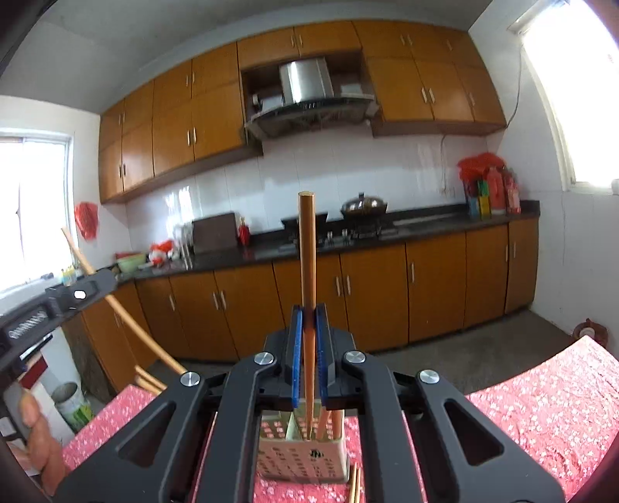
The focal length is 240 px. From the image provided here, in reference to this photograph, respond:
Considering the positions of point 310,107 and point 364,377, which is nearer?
point 364,377

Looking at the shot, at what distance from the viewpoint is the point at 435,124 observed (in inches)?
53.39

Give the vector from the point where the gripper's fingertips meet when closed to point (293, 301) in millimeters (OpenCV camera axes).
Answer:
(-89, 251, 1225)

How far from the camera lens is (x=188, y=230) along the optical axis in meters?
1.831

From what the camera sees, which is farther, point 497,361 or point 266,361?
point 497,361

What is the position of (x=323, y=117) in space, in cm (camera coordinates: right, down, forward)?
(9.7, -91.2, 145.0)

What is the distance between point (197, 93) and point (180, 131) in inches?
12.73

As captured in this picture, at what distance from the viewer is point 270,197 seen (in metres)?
1.820

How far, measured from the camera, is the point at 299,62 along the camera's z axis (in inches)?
51.69

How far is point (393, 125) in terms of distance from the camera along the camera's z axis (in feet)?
4.555

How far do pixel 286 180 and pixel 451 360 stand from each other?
5.575ft

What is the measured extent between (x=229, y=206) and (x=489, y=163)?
2148 mm

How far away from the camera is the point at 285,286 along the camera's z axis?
134.1 centimetres

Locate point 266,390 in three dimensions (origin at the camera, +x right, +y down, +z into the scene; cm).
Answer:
(-1.4, 4.5, 6.7)

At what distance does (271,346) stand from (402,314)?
4.594 ft

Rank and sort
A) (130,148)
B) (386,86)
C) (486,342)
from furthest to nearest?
(130,148) → (386,86) → (486,342)

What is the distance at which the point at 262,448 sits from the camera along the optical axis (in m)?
0.198

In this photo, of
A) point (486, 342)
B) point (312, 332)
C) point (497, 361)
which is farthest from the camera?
point (486, 342)

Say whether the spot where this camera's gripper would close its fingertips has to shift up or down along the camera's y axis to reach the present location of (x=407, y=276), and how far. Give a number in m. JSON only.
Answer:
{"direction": "down", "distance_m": 0.107}

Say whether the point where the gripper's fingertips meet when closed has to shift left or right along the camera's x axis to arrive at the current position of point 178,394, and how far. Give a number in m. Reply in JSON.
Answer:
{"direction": "left", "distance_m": 0.042}

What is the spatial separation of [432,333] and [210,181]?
2.045 m

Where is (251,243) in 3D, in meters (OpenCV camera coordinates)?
(-0.452, -0.066, 1.850)

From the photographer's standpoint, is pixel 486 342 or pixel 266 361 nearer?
pixel 266 361

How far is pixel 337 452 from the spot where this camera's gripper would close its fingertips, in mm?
191

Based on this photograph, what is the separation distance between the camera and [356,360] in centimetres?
7.5

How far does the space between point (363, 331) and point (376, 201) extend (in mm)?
795

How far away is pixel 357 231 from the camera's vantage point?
1445 mm
